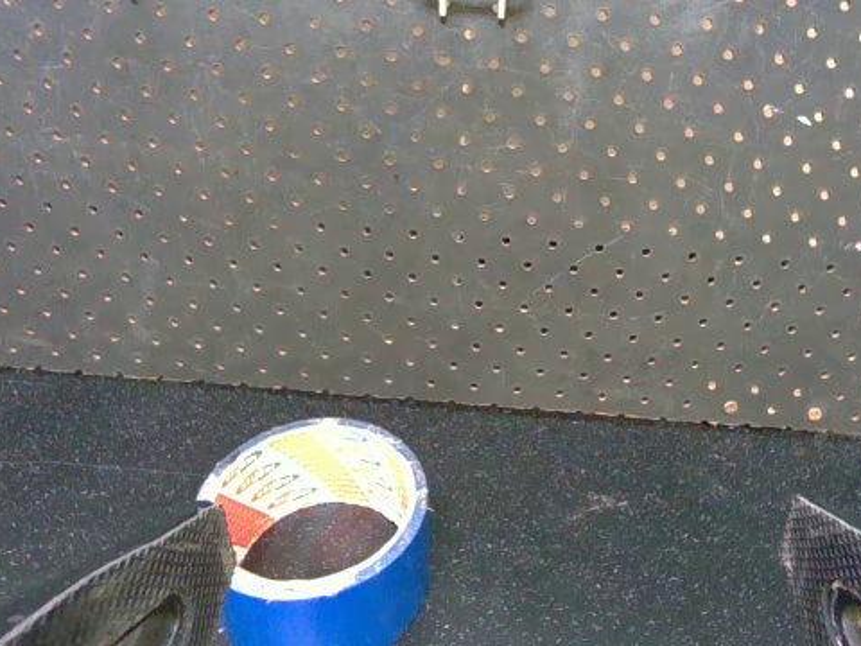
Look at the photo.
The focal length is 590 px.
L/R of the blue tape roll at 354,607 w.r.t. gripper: Left
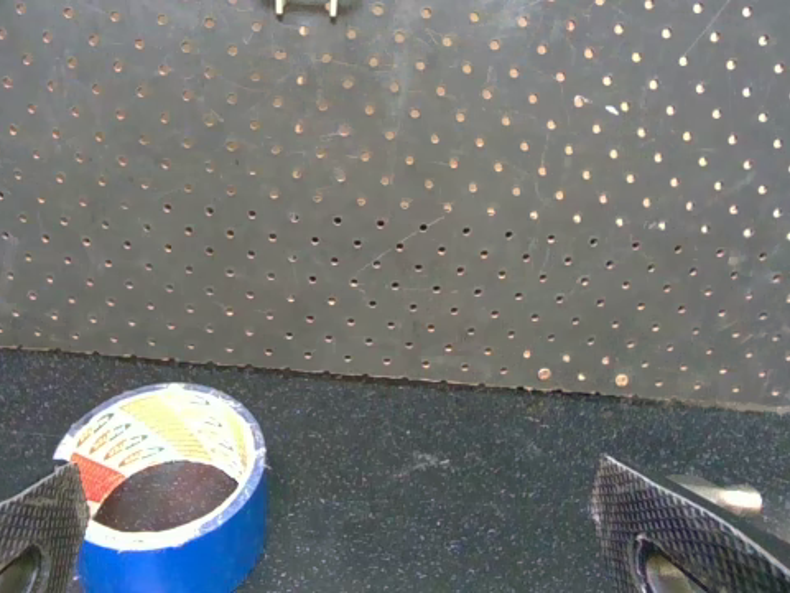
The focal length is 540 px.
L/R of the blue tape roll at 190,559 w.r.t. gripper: Left
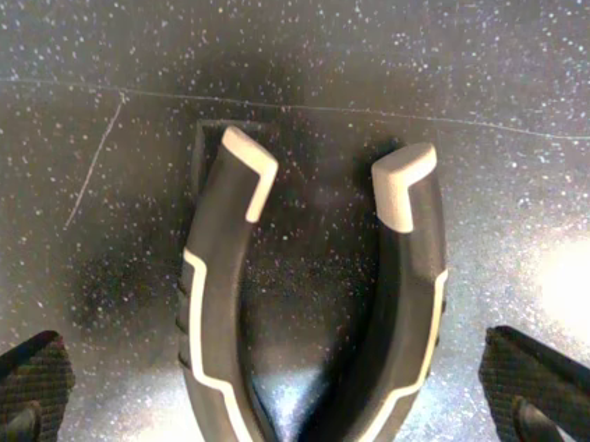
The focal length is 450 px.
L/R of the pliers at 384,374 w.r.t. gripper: Right
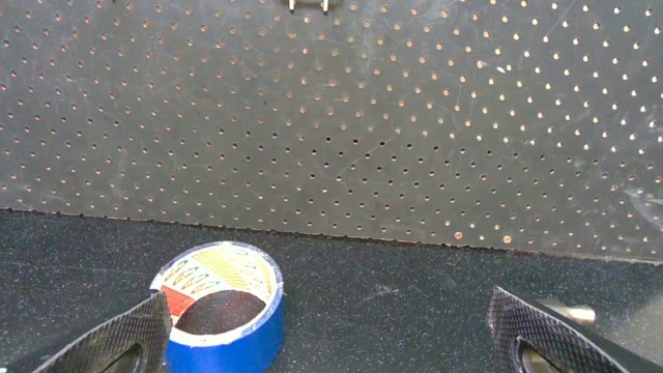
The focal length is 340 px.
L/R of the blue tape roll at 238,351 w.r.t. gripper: Left
